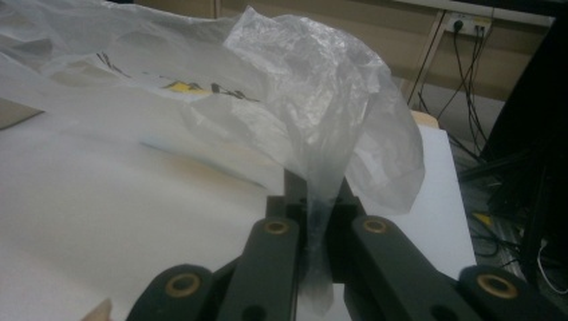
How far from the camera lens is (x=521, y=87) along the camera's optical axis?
107.9cm

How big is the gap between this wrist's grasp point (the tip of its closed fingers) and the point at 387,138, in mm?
52

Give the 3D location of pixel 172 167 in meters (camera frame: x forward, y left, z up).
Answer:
(0.317, 0.121, -0.008)

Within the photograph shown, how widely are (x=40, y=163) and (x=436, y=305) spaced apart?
381mm

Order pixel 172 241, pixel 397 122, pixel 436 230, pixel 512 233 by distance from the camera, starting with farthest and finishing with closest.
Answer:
pixel 512 233 → pixel 436 230 → pixel 172 241 → pixel 397 122

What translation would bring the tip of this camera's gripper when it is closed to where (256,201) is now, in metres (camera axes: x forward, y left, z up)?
(0.177, 0.036, -0.034)

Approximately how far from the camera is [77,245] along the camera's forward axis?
23.6cm

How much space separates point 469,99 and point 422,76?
0.256m

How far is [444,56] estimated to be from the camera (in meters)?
1.451

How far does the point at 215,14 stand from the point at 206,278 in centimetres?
189.2

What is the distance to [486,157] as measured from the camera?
128.6cm

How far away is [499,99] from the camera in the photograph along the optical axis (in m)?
1.458

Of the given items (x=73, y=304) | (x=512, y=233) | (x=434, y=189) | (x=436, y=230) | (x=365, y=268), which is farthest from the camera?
(x=512, y=233)

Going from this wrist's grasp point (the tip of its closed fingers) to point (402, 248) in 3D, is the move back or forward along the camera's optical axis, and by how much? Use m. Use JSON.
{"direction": "back", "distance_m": 0.050}

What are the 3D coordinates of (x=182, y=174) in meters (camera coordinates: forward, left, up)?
(0.311, 0.108, -0.015)

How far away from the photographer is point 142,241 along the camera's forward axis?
0.802 ft

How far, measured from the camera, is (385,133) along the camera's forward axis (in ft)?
0.453

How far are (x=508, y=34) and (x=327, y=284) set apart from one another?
5.566 ft

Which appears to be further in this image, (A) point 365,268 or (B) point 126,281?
(B) point 126,281

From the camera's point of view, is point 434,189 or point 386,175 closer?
point 386,175

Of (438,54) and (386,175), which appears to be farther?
(438,54)

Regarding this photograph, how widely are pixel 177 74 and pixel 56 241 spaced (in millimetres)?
180

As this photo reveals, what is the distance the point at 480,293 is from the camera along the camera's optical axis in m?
0.052

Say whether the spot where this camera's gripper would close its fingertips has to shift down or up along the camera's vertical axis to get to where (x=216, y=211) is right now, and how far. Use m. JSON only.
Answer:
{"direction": "down", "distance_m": 0.042}

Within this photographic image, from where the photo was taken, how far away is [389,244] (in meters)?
0.064

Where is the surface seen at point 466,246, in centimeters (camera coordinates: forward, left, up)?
(27.6, -17.5, -8.2)

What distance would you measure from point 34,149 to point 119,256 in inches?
7.63
